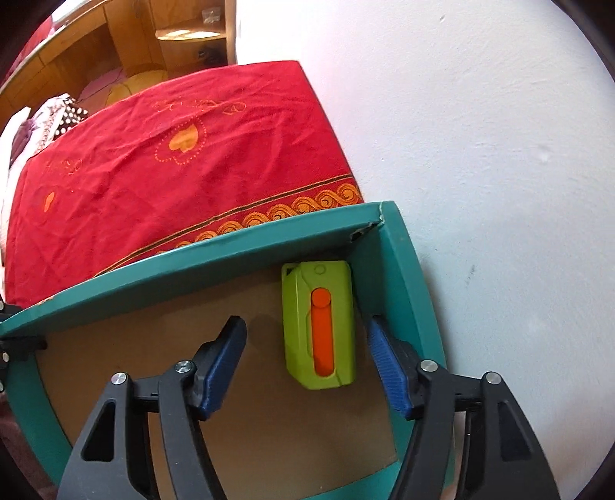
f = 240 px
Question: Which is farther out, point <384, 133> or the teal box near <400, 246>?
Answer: Point <384, 133>

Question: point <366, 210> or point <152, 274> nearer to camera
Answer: Point <152, 274>

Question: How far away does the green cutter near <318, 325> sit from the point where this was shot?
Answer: 0.114 meters

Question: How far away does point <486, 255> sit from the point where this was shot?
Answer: 0.084 meters

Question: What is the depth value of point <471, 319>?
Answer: 0.094 meters

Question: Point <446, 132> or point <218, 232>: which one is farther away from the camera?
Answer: Point <218, 232>

